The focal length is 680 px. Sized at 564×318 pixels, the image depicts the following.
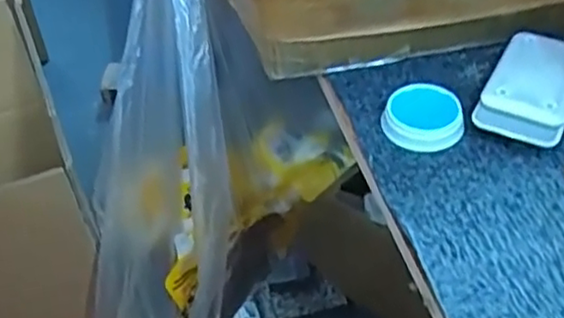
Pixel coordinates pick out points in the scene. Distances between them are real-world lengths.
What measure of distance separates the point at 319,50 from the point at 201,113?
0.511 ft

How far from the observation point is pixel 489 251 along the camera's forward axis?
449 mm

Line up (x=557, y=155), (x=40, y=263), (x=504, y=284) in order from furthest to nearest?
1. (x=40, y=263)
2. (x=557, y=155)
3. (x=504, y=284)

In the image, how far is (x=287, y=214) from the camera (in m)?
0.90

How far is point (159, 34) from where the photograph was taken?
2.165 ft

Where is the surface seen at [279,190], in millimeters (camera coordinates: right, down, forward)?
(-4, 41, 893)

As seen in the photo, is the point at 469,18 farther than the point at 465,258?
Yes

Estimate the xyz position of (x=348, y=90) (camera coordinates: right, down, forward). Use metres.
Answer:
(0.055, -0.057, 0.564)

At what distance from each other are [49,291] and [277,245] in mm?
336

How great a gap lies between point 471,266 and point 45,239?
407mm

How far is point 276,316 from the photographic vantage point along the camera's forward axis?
3.792 feet

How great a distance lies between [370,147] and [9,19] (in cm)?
58.6

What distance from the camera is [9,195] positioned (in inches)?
25.41

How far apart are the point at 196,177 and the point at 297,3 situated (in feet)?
0.66

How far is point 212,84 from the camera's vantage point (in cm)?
64.5

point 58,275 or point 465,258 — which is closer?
point 465,258

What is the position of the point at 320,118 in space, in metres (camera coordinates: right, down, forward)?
(0.049, -0.052, 0.868)

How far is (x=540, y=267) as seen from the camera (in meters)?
0.44

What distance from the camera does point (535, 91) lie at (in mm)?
513

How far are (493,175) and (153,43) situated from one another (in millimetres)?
351

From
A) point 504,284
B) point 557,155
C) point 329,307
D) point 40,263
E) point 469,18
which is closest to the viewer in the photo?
point 504,284

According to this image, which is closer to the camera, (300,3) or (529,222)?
(529,222)

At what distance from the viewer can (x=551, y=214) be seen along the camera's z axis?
18.43 inches
